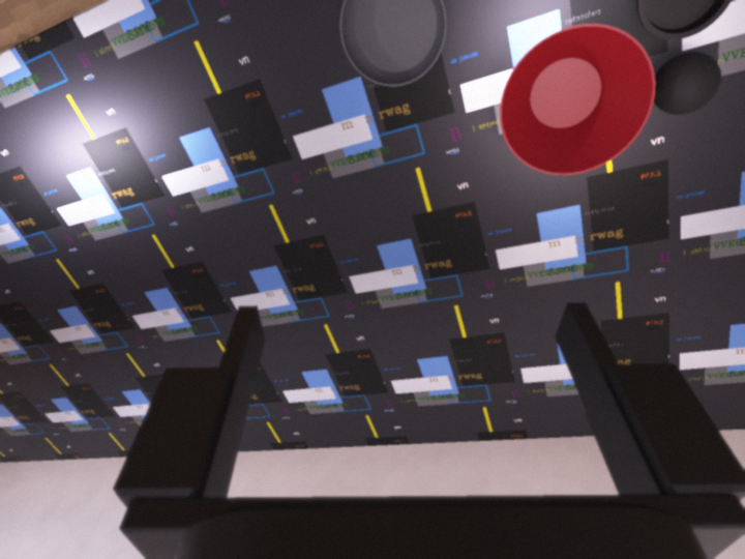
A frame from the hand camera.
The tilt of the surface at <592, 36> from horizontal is 61°.
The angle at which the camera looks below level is 55°.
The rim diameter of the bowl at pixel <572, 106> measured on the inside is 103 millimetres.
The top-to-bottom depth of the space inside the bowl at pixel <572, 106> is 43 millimetres.
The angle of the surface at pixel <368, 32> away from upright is 90°.
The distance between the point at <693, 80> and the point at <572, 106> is 83 millimetres.
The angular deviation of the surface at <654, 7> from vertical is 90°.
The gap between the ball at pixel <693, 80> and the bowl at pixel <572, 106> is 13 millimetres.
